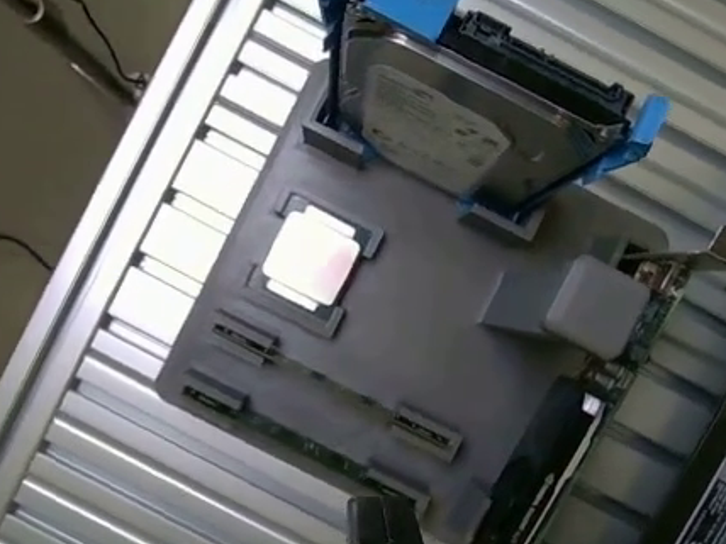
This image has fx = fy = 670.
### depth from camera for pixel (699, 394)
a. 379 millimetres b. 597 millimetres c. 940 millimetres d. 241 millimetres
a

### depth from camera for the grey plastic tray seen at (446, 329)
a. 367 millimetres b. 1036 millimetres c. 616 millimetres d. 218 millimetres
a

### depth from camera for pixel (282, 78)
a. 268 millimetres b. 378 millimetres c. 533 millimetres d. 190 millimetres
b

